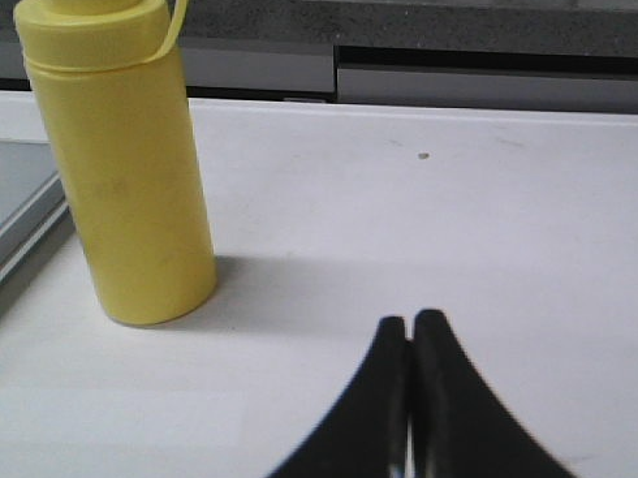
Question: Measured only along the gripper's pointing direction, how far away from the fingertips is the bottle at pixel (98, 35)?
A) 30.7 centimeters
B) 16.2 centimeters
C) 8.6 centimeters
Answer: B

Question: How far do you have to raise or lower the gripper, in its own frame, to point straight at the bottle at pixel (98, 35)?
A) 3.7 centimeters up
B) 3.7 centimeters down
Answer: A

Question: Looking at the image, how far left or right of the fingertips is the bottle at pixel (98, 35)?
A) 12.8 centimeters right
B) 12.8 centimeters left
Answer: B

